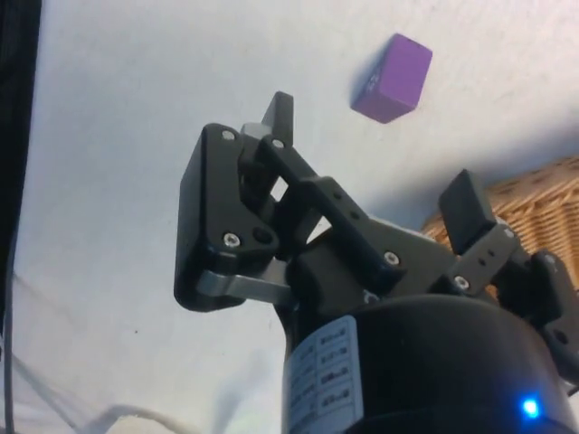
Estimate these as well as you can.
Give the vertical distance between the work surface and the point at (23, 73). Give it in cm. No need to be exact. 0cm
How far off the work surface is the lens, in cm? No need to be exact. 36cm
